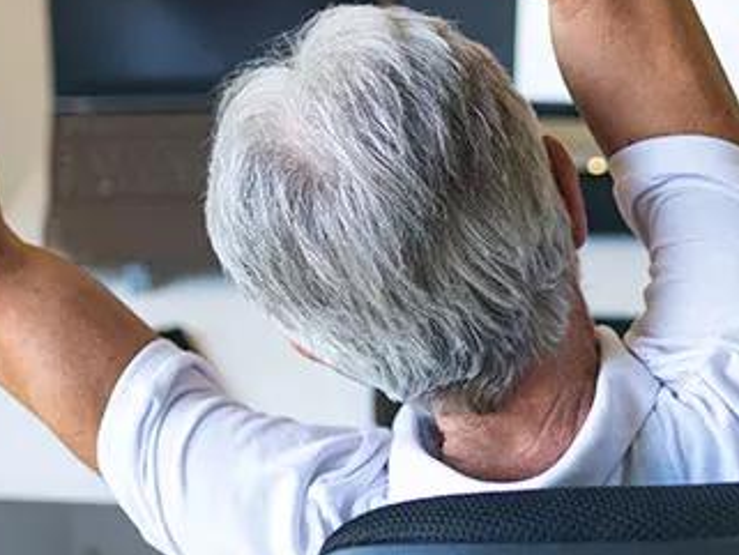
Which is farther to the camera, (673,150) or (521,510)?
(673,150)

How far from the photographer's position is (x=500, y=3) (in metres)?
1.95

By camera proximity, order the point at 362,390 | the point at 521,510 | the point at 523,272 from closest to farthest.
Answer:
the point at 521,510, the point at 523,272, the point at 362,390

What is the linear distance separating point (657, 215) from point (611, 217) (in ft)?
3.16

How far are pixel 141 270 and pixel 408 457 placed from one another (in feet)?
3.08

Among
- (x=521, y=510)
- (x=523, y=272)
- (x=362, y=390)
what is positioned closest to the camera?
(x=521, y=510)

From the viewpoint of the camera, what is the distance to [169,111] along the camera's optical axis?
2005 mm

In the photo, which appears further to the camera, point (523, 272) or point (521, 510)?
point (523, 272)

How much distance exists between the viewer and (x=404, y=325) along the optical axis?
87 cm

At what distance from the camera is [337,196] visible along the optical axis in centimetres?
85

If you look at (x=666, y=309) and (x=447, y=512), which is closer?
(x=447, y=512)

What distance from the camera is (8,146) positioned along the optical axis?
7.33 ft

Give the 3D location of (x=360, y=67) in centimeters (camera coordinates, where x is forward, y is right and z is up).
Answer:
(86, 0, 10)

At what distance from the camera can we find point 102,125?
1.98 meters

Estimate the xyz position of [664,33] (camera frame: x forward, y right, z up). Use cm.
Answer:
(101, 17, 14)

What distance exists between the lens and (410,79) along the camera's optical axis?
33.7 inches

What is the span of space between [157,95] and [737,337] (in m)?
1.19

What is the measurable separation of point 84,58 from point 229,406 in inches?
42.3

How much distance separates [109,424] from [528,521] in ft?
1.05

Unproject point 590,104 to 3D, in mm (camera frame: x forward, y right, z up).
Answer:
(1026, 131, 102)

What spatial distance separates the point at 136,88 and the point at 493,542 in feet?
4.47

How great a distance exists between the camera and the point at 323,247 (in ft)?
2.80

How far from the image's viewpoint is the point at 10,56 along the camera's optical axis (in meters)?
2.17
